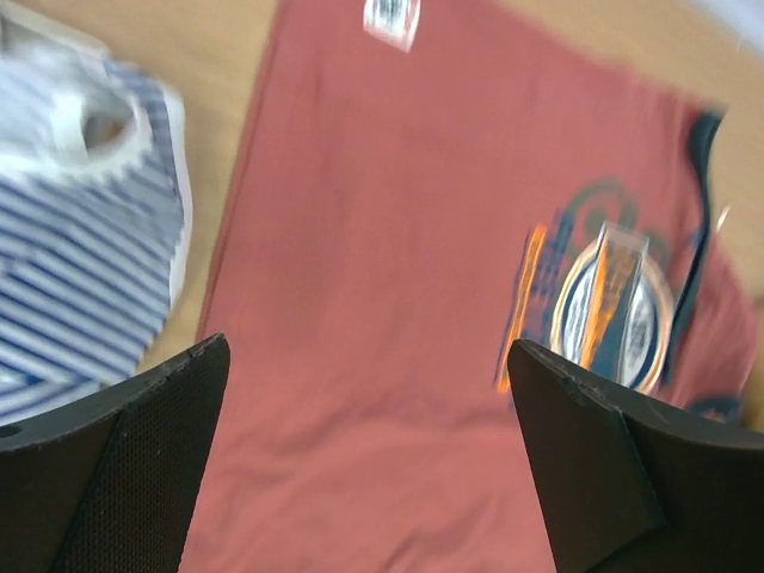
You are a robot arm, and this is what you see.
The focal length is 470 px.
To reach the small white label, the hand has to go right.
